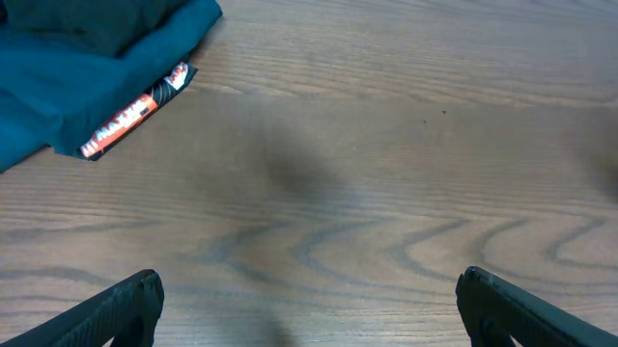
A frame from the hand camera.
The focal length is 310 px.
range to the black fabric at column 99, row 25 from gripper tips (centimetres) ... 35
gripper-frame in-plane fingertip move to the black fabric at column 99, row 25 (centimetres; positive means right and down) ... (-21, -7)
